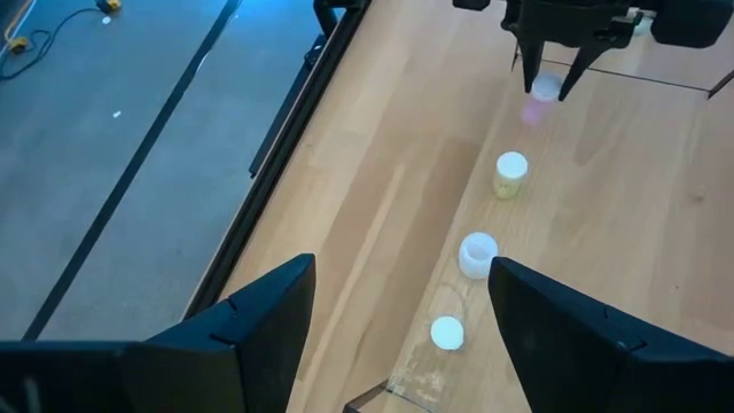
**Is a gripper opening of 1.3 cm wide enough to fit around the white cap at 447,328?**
no

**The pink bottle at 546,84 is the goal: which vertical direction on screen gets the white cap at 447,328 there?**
up

